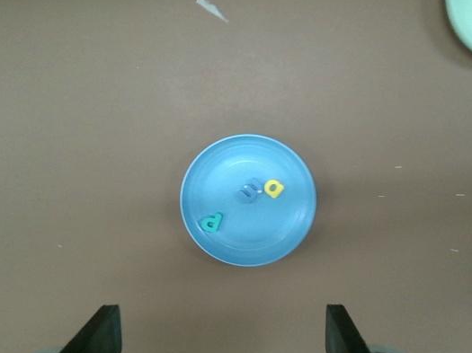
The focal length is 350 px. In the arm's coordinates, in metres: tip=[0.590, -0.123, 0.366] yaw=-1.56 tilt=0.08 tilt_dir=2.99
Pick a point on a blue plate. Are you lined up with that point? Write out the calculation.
Blue plate: pixel (244, 224)
Going straight down, the gripper lands at: (242, 181)
Error right in the picture ≈ 0.002 m
Error up in the picture ≈ -0.066 m
Picture right, in the arm's axes = (cos(yaw), sin(yaw)) = (cos(-1.56), sin(-1.56)) = (0.011, -1.000)
Picture up, in the arm's axes = (-sin(yaw), cos(yaw)) = (1.000, 0.011)
Move = error right · picture right + error up · picture up = 0.002 · (0.011, -1.000) + (-0.066) · (1.000, 0.011) = (-0.066, -0.003) m
Target = tip + move = (0.590, -0.123) + (-0.066, -0.003) = (0.524, -0.126) m
Length of the move = √((-0.066)² + (-0.003)²) = 0.066 m
Lined up (within 0.02 m)? 0.066 ≥ 0.02, so no
